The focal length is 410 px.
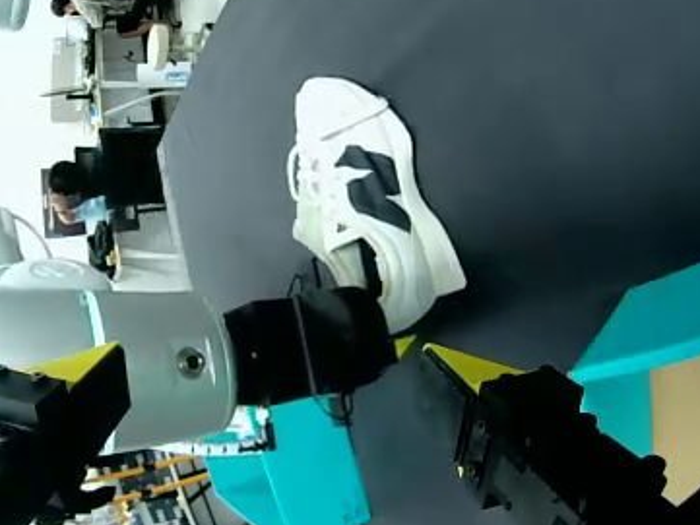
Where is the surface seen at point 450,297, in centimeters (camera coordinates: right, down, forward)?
(10.2, 3.7, 40.3)

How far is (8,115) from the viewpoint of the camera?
2.450 meters

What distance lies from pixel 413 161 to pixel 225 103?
0.471 metres

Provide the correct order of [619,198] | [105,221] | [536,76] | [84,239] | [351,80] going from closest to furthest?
1. [619,198]
2. [536,76]
3. [351,80]
4. [105,221]
5. [84,239]

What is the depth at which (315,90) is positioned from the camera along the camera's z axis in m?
0.417

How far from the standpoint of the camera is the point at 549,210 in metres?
0.306

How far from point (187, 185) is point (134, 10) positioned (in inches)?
114.53

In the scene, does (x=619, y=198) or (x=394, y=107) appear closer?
(x=619, y=198)

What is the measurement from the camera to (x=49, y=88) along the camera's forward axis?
2.709 m

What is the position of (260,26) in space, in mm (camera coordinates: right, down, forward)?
(-133, -378, 567)

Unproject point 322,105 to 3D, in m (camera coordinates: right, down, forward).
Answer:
(-0.025, -0.163, 0.405)

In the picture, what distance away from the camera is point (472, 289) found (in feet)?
1.255

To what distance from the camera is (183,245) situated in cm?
106.0

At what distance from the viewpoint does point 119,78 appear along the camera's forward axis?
8.794 ft

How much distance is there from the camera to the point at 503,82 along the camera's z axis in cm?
30.8

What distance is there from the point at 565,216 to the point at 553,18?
0.511 ft

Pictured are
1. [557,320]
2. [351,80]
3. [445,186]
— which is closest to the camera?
[557,320]

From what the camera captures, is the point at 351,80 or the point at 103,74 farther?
the point at 103,74

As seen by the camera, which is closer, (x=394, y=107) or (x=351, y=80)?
(x=394, y=107)

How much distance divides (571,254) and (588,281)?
0.088 ft

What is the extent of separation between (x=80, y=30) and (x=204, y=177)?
11.770 feet

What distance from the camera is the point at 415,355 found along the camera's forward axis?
1.492ft

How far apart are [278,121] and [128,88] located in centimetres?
299.0
